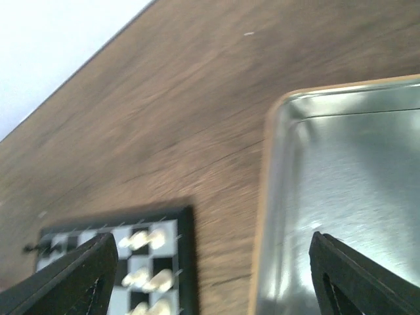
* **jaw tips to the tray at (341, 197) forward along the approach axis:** 94mm.
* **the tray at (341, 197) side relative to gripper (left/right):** Right.
